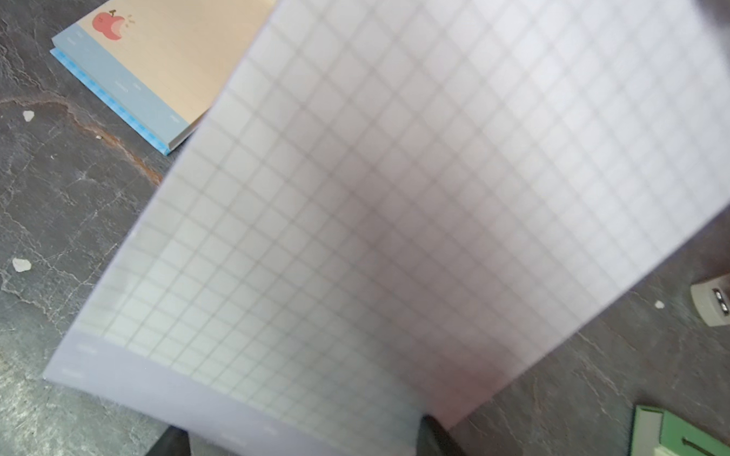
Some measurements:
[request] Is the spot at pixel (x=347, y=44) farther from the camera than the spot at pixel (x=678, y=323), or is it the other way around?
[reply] spot at pixel (x=678, y=323)
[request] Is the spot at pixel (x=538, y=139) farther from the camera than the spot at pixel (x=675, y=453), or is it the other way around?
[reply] spot at pixel (x=675, y=453)
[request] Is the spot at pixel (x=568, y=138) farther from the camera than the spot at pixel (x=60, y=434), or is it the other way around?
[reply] spot at pixel (x=60, y=434)
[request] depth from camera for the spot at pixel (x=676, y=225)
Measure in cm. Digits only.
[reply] 8.3
